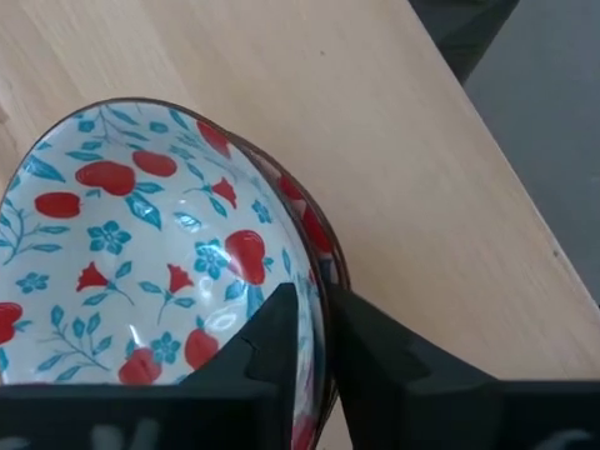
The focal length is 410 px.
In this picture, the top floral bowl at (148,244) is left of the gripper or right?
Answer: left
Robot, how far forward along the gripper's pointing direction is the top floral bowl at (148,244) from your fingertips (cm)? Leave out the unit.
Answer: 3.9
